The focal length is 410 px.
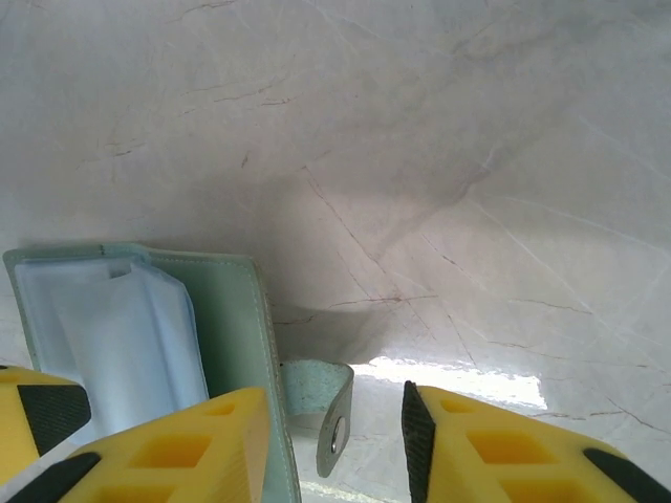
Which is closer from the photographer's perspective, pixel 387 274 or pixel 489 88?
pixel 489 88

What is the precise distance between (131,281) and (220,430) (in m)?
0.09

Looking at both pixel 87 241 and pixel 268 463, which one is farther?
pixel 87 241

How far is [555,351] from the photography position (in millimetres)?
137

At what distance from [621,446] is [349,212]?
0.12 m

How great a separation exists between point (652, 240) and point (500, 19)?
7.9cm

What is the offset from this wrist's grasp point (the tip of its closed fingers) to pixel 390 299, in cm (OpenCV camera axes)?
(2.0, -1.8, 5.7)

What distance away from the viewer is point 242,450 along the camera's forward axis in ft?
0.23

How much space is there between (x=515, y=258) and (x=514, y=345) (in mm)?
31

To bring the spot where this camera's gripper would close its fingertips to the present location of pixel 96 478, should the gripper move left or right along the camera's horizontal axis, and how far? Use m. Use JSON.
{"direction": "left", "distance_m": 0.034}

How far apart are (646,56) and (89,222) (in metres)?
0.21

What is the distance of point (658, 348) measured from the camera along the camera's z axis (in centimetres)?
12.7

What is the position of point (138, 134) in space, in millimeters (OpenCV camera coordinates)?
(-77, -48, 165)

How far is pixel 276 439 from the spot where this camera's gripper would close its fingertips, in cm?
5.5

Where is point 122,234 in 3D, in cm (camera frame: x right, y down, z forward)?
(-9.2, -0.8, 18.0)

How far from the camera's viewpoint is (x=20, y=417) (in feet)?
0.48

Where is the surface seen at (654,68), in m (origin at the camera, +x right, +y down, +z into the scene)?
(0.088, -0.050, 0.111)

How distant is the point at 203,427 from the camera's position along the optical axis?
71mm

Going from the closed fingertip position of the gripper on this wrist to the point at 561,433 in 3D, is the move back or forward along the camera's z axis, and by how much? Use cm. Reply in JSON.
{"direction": "back", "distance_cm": 2.5}

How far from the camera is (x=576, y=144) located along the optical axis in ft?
0.40

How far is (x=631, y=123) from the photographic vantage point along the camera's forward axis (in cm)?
11.5

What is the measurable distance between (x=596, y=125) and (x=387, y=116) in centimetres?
6.1

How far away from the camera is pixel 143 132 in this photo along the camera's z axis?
16.4cm

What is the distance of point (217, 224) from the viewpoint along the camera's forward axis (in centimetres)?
16.4

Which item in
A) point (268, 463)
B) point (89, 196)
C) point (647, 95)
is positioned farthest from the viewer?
point (89, 196)

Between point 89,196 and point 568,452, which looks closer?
point 568,452

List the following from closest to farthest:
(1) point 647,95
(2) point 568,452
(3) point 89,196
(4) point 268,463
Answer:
(2) point 568,452 → (1) point 647,95 → (4) point 268,463 → (3) point 89,196
